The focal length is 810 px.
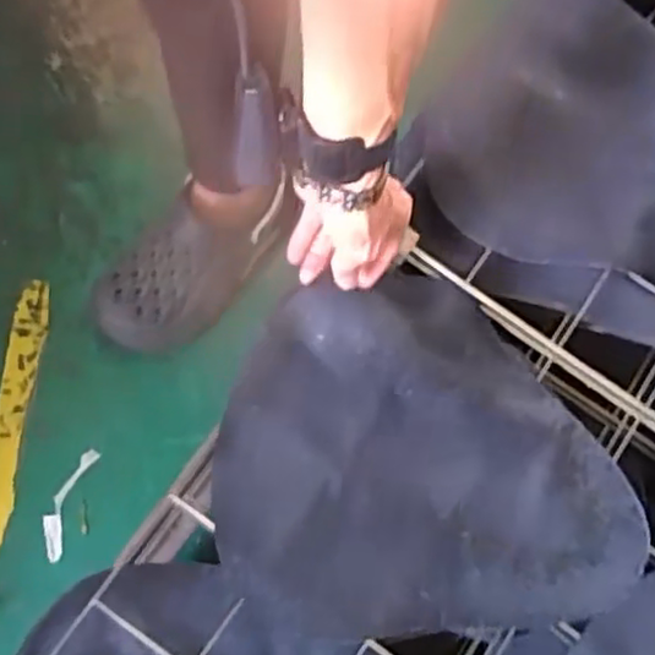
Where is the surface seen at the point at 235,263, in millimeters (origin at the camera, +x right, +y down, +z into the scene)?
(-108, -71, 928)

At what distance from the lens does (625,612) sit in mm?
674

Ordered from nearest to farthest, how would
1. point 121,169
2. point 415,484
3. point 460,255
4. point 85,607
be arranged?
point 85,607 → point 415,484 → point 460,255 → point 121,169

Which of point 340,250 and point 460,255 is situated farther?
point 460,255

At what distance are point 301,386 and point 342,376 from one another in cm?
3.7

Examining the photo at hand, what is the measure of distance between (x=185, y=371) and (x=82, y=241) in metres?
0.204

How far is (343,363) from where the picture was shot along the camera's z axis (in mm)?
679

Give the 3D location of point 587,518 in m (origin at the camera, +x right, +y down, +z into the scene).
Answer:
(0.215, 0.162, 0.697)

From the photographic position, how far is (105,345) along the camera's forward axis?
0.901 m

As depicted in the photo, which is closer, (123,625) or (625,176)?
(123,625)

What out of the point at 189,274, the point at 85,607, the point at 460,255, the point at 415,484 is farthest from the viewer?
the point at 189,274

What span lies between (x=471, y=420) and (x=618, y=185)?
0.258m

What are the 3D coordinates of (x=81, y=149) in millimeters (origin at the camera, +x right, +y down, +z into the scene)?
(-306, -218, 988)

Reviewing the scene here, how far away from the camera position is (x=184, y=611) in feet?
1.996

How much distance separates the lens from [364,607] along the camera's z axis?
633 millimetres

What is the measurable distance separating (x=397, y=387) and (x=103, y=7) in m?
0.662

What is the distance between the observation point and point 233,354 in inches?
36.91

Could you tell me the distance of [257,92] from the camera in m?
0.496

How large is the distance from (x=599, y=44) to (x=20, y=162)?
0.647 metres

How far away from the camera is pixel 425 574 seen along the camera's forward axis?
64.7 cm

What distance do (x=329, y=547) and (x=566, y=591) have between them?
202 mm

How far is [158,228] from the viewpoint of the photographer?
0.880 metres

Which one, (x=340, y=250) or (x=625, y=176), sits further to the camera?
(x=625, y=176)
